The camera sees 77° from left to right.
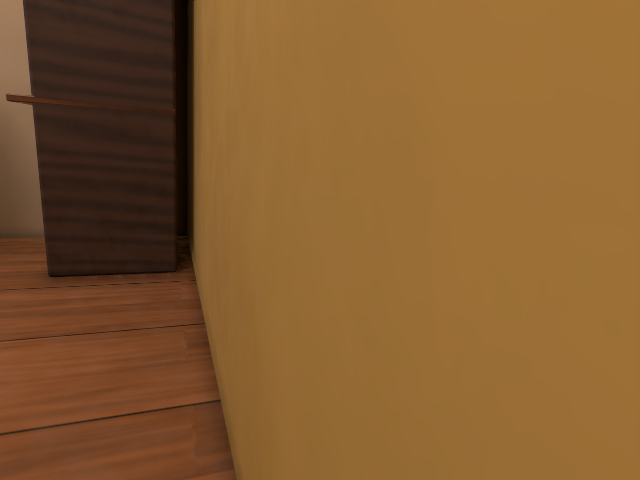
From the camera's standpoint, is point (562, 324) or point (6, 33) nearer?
point (562, 324)

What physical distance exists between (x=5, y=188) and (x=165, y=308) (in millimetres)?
883

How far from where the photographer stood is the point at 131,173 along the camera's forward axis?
108.2cm

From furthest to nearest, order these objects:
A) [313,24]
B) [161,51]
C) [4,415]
[161,51] > [4,415] > [313,24]

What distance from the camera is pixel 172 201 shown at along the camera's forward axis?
1.14 m

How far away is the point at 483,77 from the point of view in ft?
0.34

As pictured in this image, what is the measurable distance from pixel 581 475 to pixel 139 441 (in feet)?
1.97

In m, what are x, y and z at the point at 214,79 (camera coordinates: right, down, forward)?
(-0.175, -0.266, 0.661)

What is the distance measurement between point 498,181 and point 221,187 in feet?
1.76

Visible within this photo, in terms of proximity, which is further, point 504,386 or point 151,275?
point 151,275

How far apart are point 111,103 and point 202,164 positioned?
347 millimetres

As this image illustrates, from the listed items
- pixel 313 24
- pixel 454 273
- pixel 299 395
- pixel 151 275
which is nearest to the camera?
pixel 454 273

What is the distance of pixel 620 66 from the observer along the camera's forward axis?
7.2 cm

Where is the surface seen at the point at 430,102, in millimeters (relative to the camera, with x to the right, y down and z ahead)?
(34, -43, 124)

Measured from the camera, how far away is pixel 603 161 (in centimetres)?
7.5

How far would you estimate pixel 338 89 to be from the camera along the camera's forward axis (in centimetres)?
19.0

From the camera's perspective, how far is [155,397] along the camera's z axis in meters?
0.64

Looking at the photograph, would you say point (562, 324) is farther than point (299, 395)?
No

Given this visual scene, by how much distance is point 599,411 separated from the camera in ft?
0.25

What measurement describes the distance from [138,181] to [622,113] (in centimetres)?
116.8

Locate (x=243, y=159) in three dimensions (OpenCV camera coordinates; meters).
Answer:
(-0.081, -0.086, 0.425)

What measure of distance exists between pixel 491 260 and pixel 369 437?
0.10m

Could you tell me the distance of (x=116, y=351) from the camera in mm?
758
